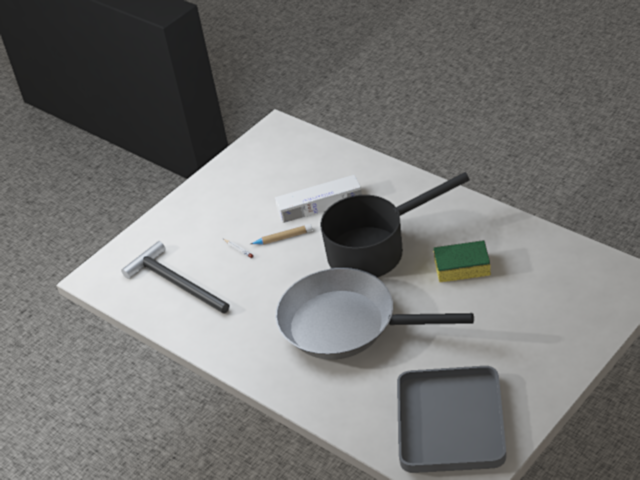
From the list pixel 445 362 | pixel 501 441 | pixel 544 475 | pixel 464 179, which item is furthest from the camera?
pixel 544 475

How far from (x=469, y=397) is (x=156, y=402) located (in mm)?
1222

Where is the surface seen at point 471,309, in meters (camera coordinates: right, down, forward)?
(0.307, 0.141, 2.619)

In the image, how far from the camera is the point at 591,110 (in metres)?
4.104

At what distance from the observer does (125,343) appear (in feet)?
11.822

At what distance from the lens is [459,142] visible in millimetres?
4070

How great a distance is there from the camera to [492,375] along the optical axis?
8.128ft

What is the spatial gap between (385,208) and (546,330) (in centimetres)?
45.3

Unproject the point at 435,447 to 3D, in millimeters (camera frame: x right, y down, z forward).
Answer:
(212, 381, 2369)

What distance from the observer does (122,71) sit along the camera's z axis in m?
3.966

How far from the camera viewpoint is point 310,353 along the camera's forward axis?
2.551 metres

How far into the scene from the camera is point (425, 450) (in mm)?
2367

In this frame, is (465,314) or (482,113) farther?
(482,113)

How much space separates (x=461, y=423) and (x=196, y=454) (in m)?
1.069

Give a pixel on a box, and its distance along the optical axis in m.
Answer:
[315, 198], 2.875 m

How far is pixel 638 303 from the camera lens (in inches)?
101.26

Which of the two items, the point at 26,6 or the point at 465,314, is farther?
the point at 26,6

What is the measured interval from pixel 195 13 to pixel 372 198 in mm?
1225

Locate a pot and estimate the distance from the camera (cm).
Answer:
(371, 228), 283.2 cm
